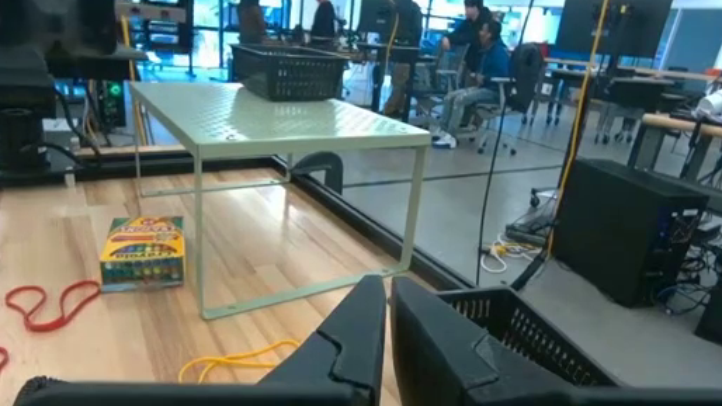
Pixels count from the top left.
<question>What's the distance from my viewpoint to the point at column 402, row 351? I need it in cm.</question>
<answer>approx. 8.7 cm</answer>
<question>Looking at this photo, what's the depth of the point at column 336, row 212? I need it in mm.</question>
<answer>approx. 637 mm</answer>
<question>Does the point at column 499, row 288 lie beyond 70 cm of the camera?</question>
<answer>no</answer>
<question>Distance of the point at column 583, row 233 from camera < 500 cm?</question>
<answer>yes</answer>
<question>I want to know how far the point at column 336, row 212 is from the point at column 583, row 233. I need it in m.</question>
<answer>approx. 2.026 m</answer>
